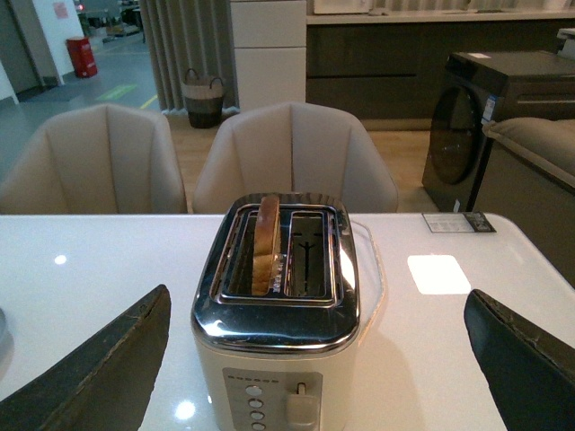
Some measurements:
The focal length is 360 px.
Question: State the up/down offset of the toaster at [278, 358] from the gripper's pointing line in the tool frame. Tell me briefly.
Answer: Approximately 16.7 centimeters down.

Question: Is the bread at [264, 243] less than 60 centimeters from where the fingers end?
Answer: yes

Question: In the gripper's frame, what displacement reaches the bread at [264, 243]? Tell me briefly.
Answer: Go 3.1 centimeters left, 12.5 centimeters down and 21.4 centimeters forward.

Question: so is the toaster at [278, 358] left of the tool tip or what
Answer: yes

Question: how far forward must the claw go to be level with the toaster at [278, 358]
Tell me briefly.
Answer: Close to 11.3 centimeters.

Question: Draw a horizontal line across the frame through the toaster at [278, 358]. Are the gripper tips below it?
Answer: No.

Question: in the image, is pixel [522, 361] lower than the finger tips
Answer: Yes.

